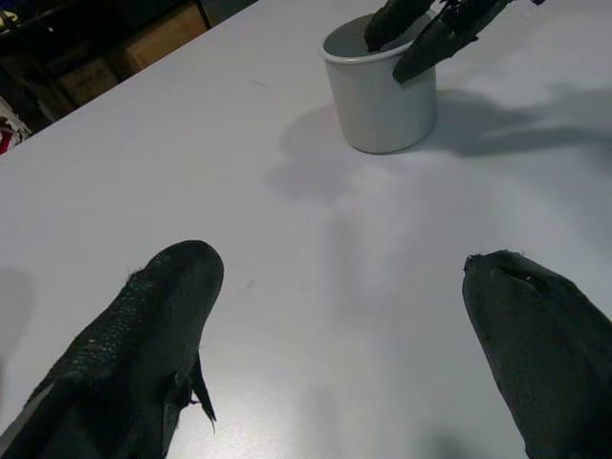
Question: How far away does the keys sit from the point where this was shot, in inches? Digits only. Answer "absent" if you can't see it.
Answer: absent

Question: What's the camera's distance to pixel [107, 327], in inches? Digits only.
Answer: 2.5

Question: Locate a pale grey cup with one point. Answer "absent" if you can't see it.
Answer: [380, 88]

